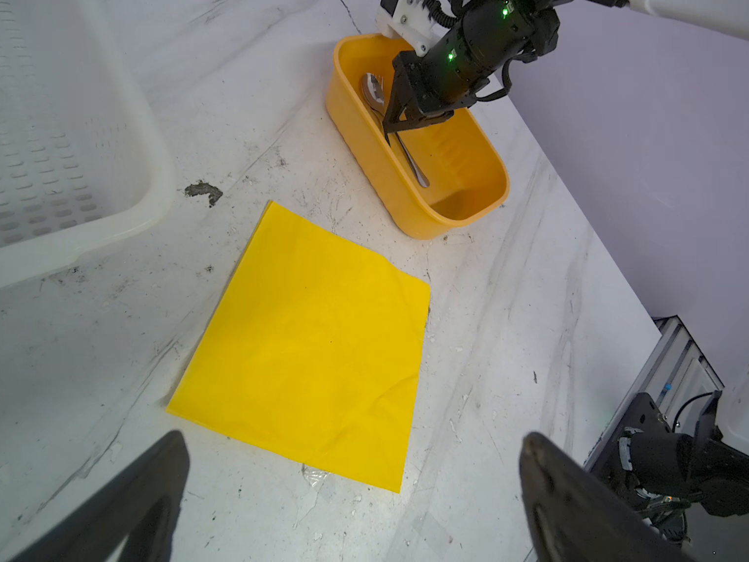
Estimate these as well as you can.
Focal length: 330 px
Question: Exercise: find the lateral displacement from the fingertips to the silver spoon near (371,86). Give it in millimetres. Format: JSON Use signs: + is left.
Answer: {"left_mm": -25}

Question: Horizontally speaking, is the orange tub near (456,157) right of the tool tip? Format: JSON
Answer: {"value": true}

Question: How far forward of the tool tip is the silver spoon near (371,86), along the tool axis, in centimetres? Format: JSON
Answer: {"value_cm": 43.4}

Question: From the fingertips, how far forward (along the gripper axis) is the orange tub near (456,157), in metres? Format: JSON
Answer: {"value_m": 0.407}

